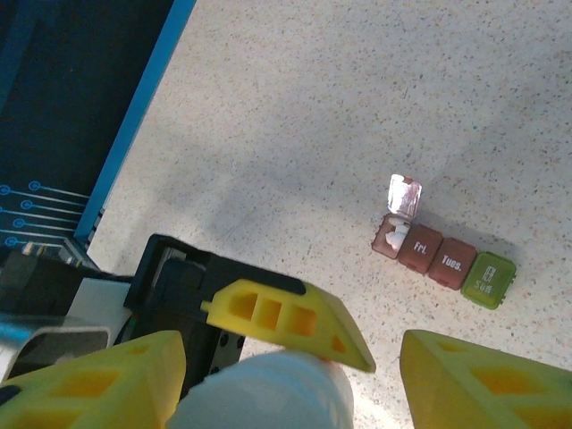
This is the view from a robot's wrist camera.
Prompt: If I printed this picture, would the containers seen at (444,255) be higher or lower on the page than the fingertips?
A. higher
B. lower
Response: A

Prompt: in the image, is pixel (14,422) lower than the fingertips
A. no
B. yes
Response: B

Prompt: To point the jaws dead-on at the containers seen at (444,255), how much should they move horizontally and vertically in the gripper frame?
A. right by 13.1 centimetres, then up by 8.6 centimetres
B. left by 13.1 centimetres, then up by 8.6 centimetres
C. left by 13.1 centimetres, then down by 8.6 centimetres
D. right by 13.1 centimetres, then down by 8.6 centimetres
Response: D

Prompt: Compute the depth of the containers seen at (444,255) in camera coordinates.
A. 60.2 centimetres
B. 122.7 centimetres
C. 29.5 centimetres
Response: C

